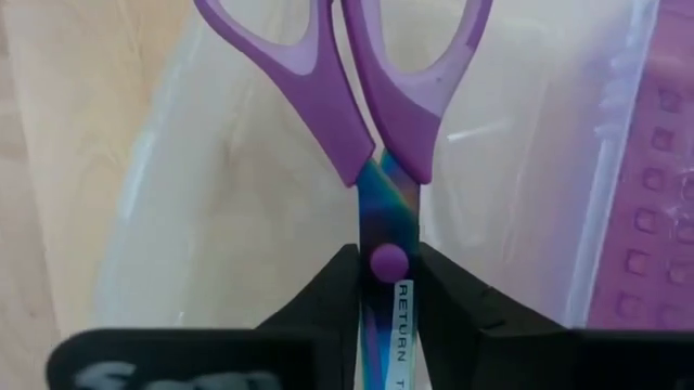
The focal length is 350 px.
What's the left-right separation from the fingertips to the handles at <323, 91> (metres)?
left: 0.017 m
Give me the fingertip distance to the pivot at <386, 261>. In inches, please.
approx. 1.0 in
